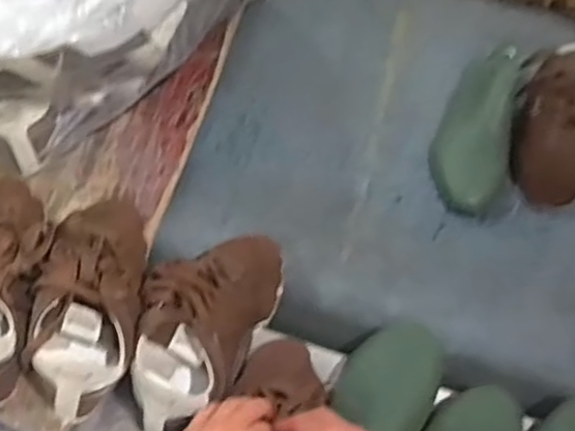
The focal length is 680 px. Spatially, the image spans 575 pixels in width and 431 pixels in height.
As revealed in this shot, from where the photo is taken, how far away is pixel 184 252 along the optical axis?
797 millimetres

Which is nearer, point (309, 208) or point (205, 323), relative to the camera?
point (205, 323)

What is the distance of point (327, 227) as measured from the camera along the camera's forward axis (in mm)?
868

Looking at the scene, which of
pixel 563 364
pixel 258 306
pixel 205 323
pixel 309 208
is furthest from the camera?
pixel 309 208

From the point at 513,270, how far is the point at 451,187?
132mm

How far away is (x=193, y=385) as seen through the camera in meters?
0.651

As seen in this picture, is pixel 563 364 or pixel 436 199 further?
pixel 436 199

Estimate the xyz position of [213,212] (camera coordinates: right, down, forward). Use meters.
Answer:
(-0.091, -0.002, 0.824)

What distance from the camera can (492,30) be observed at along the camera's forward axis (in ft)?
3.491

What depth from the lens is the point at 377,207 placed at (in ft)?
2.924

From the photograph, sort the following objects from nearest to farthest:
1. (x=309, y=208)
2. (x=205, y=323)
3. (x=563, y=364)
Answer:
(x=205, y=323)
(x=563, y=364)
(x=309, y=208)

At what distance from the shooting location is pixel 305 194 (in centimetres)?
88.0

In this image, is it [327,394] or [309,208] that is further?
[309,208]

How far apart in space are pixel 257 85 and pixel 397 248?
11.47 inches

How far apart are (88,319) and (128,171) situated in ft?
0.771

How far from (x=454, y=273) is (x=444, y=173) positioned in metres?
0.151

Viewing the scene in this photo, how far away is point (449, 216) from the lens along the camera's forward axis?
0.893 m

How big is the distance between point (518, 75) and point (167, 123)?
1.494ft

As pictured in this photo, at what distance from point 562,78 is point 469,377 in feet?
1.466

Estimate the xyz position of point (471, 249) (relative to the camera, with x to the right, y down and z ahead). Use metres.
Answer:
(0.212, 0.043, 0.853)

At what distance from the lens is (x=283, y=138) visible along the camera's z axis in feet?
3.024

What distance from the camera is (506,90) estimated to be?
0.958m

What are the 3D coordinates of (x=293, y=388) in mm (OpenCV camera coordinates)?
(5, 168, 657)
